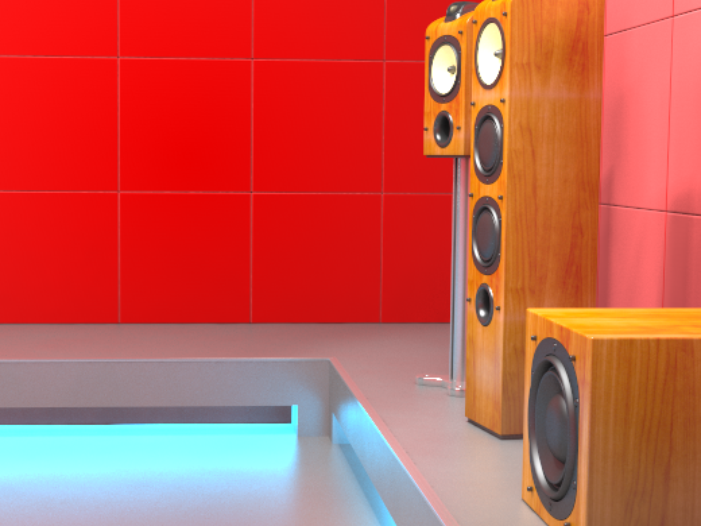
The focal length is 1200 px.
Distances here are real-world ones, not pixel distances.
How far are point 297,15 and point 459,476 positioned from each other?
250 cm

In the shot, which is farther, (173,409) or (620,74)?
(173,409)

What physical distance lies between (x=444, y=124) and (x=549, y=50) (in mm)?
636

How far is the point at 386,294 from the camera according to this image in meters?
4.61

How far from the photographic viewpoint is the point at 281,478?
3306 millimetres

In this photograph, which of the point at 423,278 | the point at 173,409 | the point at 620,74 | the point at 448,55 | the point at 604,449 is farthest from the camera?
the point at 423,278

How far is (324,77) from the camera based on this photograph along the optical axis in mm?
4507

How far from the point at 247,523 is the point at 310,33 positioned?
2.19m

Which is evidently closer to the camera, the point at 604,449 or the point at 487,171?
the point at 604,449

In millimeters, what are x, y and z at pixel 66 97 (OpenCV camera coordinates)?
(-1055, -614, 4384)

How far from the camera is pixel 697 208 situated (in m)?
2.97

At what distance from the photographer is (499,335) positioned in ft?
8.96

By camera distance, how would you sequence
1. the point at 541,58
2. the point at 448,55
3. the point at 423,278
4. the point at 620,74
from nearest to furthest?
the point at 541,58 → the point at 448,55 → the point at 620,74 → the point at 423,278

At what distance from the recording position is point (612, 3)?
3.55 m

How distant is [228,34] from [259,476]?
1849mm

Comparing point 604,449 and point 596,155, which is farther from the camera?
point 596,155

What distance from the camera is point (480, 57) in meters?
2.81

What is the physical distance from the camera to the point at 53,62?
4368 mm

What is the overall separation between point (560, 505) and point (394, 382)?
55.1 inches

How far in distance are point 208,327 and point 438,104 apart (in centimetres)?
155

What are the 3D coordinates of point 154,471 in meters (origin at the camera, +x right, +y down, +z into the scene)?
(-0.55, 0.59, 3.34)

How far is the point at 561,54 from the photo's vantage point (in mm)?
2696

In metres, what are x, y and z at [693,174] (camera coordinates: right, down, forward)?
(0.84, -0.22, 3.00)
